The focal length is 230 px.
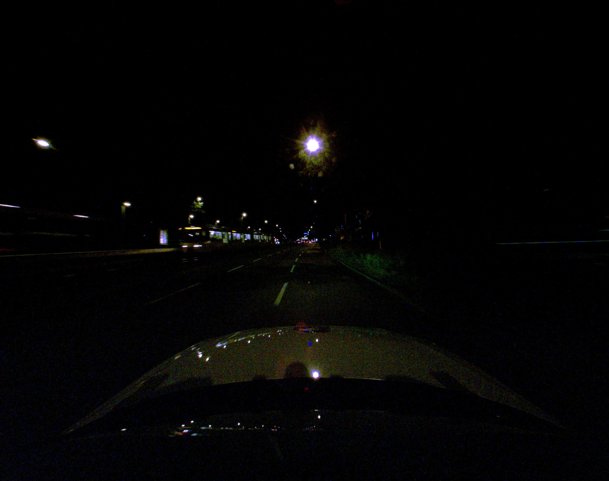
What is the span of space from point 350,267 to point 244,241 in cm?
3033

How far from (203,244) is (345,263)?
60.2ft

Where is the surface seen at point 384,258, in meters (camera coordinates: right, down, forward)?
(3.75, 0.95, 11.23)

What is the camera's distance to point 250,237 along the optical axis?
43.7 meters

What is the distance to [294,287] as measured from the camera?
7.67 meters

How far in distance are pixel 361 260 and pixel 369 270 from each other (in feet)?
10.0

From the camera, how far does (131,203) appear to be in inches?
1377

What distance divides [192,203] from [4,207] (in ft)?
124

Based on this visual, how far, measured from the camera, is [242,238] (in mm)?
38396

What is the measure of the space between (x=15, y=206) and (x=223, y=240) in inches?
756

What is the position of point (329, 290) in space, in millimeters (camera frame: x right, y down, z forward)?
(649, 1568, 7057)

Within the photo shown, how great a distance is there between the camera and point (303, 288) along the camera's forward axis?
7.48 meters

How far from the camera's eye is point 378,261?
10.6m

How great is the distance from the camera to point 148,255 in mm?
21745

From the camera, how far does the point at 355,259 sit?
13.5 meters

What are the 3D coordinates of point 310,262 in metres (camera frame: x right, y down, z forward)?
(0.16, 1.64, 16.33)

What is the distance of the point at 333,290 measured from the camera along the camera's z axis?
7.03 metres
